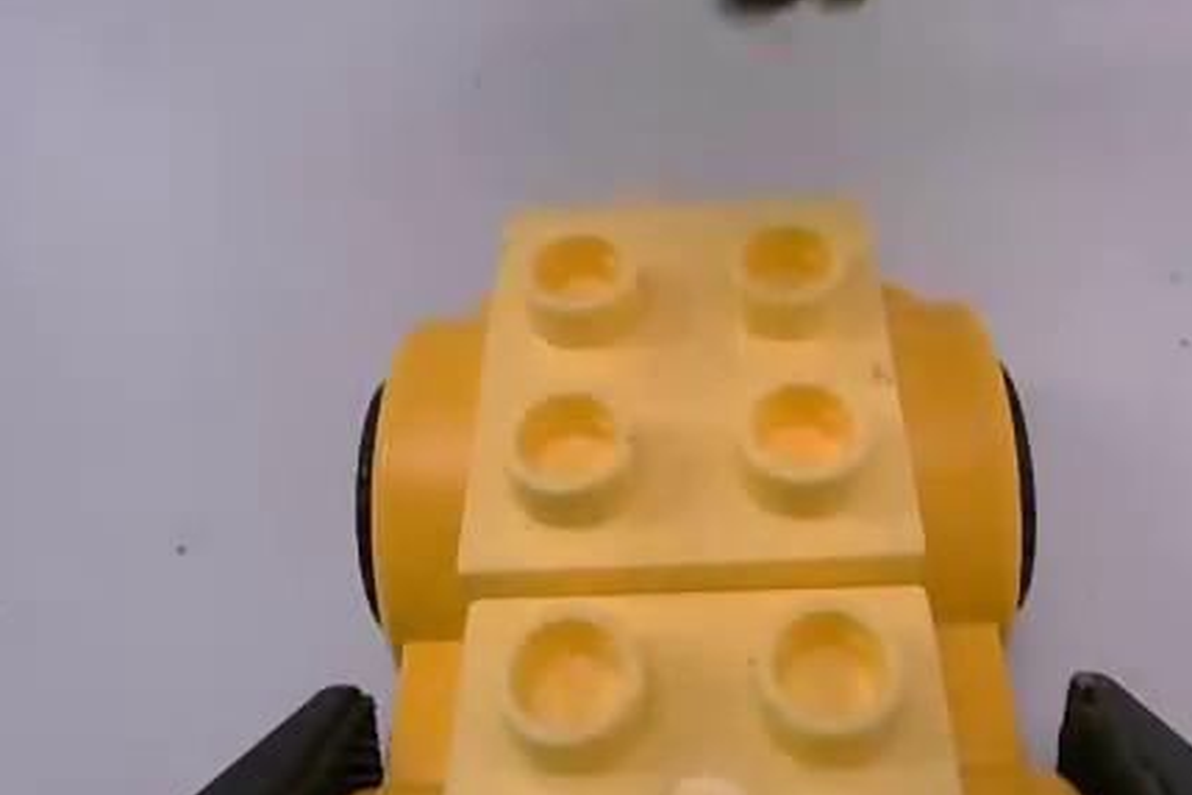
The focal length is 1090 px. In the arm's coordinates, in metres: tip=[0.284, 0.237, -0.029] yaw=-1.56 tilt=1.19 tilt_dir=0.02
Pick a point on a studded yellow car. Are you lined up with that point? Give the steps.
Studded yellow car: pixel (676, 418)
Spot straight below the gripper: (714, 746)
Error right in the image ~ -0.003 m
Error up in the image ~ 0.013 m
Image right, in the arm's axes = (cos(yaw), sin(yaw)) = (cos(-1.56), sin(-1.56)) = (0.011, -1.000)
Image up, in the arm's axes = (-sin(yaw), cos(yaw)) = (1.000, 0.011)
Move = error right * image right + error up * image up = -0.003 * (0.011, -1.000) + 0.013 * (1.000, 0.011) = (0.013, 0.003) m
Goal = tip + move = (0.284, 0.237) + (0.013, 0.003) = (0.297, 0.240) m
Distance to move = sqrt(0.013**2 + 0.003**2) = 0.013 m
Lined up (within 0.02 m)? 0.013 < 0.02, so yes
